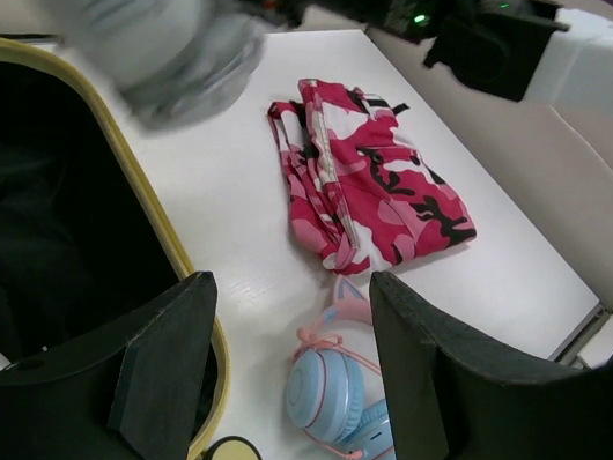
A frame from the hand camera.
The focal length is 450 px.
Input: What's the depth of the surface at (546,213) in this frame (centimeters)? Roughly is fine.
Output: ~82 cm.
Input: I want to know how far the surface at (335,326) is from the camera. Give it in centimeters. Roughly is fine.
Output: ~51 cm.
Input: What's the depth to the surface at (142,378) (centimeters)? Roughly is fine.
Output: ~9 cm.
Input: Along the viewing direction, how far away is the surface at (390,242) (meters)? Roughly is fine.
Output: ~0.59 m.
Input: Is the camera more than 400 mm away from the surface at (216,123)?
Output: Yes.
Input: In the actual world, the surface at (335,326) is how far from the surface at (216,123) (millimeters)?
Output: ~326 mm.
